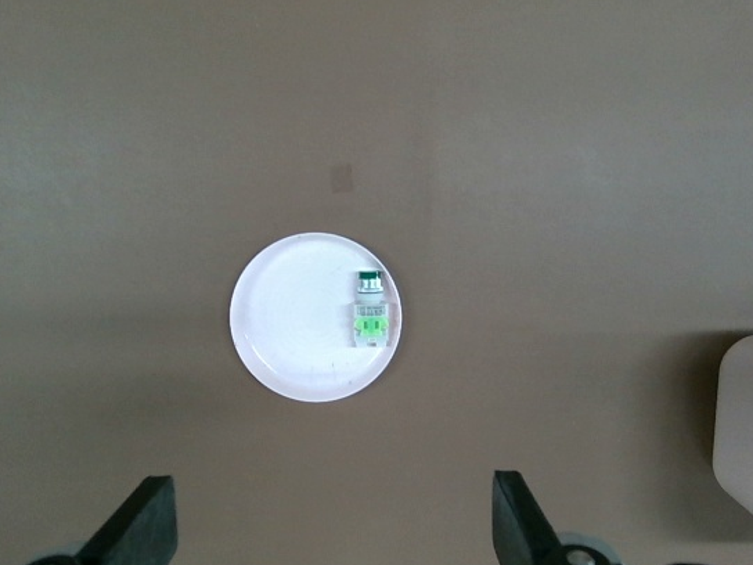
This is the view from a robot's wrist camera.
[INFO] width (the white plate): 19 cm.
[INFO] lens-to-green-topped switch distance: 57 cm.
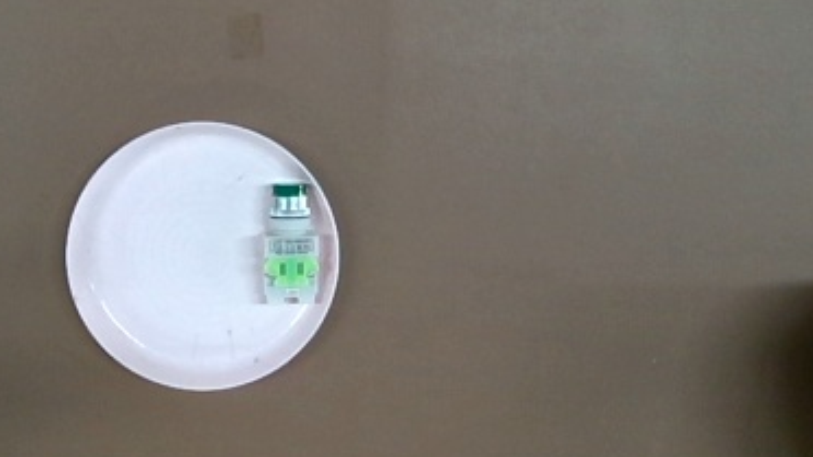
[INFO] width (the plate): 19 cm.
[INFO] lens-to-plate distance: 59 cm.
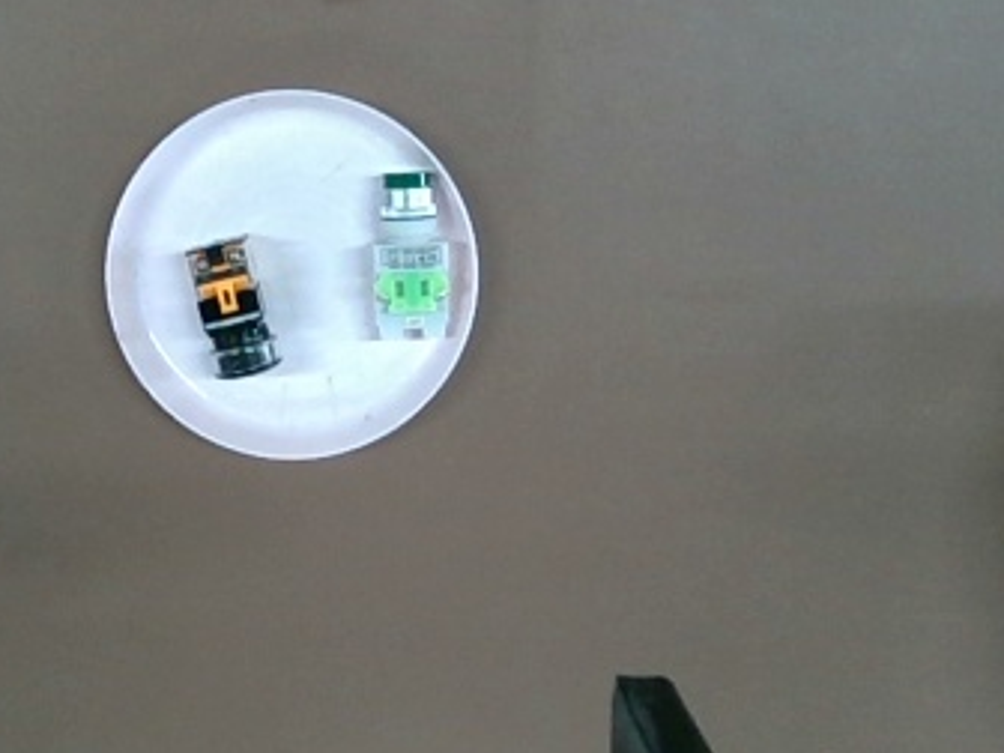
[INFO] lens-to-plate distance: 58 cm.
